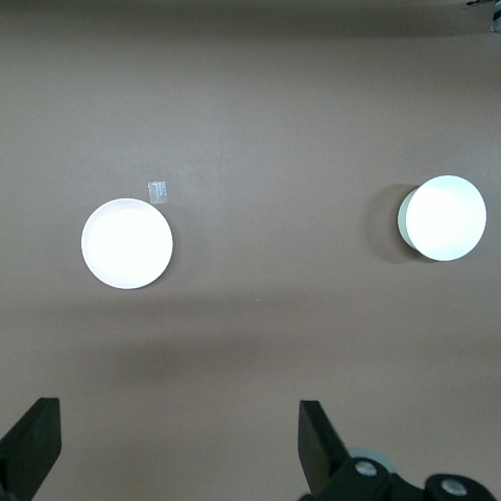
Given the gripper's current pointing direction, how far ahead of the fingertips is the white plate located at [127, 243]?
40.8cm
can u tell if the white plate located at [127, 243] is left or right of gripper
left
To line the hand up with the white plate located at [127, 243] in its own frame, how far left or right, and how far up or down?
left by 10.1cm, up by 4.2cm
